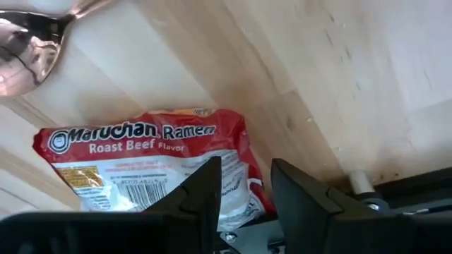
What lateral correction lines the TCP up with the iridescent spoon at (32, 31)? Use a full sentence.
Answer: Measured sideways from the fingers, the position of the iridescent spoon at (32, 31) is 10.9 cm to the left.
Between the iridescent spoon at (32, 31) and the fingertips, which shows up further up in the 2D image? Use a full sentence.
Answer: In the 2D image, the iridescent spoon at (32, 31) appears further up.
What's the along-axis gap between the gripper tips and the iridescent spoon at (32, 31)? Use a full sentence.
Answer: The iridescent spoon at (32, 31) lies ahead of the gripper tips, along the gripper axis, by 2.9 cm.
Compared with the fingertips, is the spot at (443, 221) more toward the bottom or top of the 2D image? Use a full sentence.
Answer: The spot at (443, 221) is nearer the bottom of the 2D image than the fingertips.
